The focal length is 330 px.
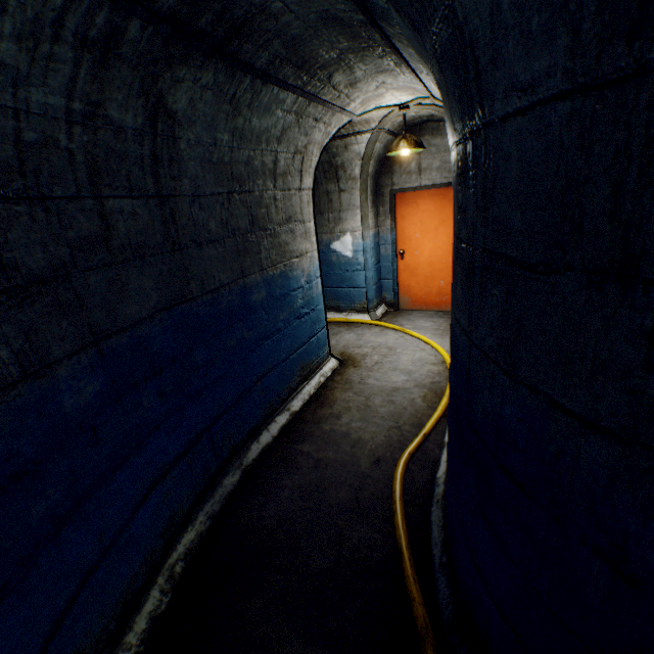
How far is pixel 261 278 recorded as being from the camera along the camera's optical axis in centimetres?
301

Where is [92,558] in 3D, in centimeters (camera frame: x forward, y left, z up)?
(156, 112, -111)

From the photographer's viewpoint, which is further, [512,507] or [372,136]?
[372,136]

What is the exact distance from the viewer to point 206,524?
2.36 m

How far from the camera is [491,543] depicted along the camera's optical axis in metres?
1.22

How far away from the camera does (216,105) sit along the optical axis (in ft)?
6.97

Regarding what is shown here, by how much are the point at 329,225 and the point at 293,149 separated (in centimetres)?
259

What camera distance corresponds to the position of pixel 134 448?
186 cm

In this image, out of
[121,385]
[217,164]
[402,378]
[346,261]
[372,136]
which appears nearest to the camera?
[121,385]

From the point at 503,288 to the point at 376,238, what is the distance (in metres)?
5.17

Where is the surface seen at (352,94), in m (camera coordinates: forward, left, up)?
(3.10, -0.24, 2.20)

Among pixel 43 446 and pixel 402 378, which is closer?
pixel 43 446

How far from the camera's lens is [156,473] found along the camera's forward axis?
6.63ft

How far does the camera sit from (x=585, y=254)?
2.21 feet

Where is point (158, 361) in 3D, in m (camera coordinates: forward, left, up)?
(2.04, 1.05, -0.21)

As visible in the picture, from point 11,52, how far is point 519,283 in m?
1.85

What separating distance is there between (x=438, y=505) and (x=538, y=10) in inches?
97.2

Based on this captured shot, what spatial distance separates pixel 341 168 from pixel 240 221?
3.08 meters

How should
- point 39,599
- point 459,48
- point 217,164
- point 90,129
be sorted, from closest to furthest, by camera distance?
point 459,48 < point 39,599 < point 90,129 < point 217,164

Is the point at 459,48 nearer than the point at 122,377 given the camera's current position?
Yes

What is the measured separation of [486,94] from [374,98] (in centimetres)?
309

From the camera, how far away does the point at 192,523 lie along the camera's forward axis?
229 centimetres

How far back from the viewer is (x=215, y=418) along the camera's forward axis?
256 centimetres
